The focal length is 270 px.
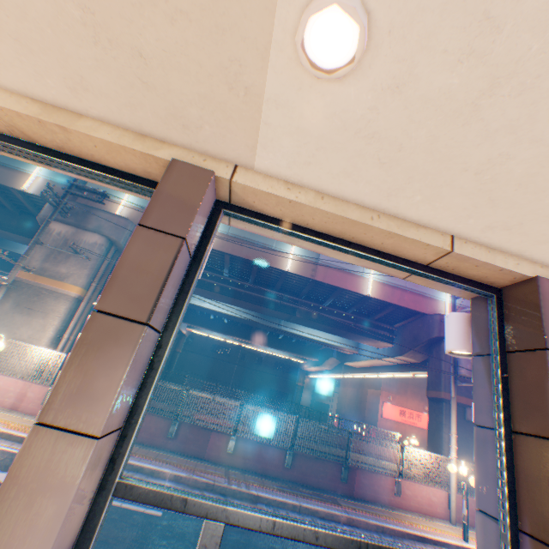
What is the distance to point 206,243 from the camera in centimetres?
208

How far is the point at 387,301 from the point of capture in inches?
645

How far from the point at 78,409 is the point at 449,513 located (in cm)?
1513

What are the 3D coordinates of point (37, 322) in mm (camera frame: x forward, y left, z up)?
(12250, 10585, -2163)

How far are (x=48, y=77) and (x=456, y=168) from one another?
260 cm

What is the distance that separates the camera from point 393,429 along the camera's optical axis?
2964 centimetres

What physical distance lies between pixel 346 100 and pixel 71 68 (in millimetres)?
1648

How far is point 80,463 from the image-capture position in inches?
50.2

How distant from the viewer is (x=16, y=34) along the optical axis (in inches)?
60.8

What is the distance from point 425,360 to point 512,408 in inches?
707

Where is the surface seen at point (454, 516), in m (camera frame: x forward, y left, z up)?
(10.73, -7.02, -9.47)

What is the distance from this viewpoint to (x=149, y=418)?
1044 centimetres

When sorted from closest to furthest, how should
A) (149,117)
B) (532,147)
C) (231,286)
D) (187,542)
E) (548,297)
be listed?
(532,147)
(149,117)
(548,297)
(187,542)
(231,286)

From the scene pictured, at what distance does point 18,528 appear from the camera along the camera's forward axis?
1.17 metres

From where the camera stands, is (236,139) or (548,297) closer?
(236,139)

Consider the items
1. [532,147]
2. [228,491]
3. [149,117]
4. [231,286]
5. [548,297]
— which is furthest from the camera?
[231,286]

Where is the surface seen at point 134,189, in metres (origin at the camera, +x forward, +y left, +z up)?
(2.25, 1.15, 0.70)

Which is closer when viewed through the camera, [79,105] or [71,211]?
[79,105]

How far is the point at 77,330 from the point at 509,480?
1602cm

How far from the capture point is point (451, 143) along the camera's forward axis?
1490mm

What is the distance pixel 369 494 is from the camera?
35.3 ft

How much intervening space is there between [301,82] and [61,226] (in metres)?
16.6

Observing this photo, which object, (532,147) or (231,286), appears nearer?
(532,147)
